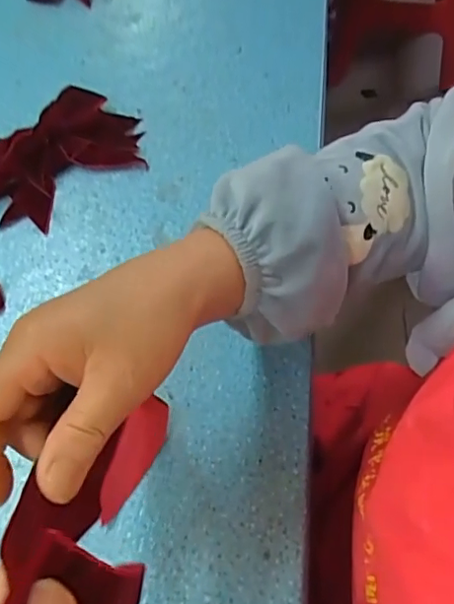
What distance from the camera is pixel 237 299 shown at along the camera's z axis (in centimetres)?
28.5

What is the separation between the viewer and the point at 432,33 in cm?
146.2

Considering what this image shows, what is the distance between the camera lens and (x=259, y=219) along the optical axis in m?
0.28

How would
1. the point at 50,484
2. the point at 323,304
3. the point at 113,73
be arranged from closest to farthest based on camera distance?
the point at 50,484 → the point at 323,304 → the point at 113,73

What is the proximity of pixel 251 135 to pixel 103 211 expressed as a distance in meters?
0.15

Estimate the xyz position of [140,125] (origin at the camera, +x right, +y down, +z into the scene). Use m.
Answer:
(-0.078, -0.160, 0.509)

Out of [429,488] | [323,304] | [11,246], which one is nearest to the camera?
[429,488]

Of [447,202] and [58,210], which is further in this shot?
[58,210]

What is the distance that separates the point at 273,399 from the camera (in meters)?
0.39

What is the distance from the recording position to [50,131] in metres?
0.47

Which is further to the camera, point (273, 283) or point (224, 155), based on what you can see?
point (224, 155)

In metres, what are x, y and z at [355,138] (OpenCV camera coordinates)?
(0.079, -0.100, 0.345)

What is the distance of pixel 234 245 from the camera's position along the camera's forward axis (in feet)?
0.92

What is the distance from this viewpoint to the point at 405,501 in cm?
28.9

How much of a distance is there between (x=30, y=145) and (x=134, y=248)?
0.394 feet

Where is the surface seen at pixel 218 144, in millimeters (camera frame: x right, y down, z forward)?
(-8, -140, 496)

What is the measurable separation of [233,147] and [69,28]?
0.23m

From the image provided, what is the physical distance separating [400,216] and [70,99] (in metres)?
0.32

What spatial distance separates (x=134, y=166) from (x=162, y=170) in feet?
0.08

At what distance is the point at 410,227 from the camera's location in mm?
327

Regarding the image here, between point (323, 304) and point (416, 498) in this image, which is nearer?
point (416, 498)

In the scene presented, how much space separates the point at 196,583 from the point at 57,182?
330 mm

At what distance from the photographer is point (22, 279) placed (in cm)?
43.4
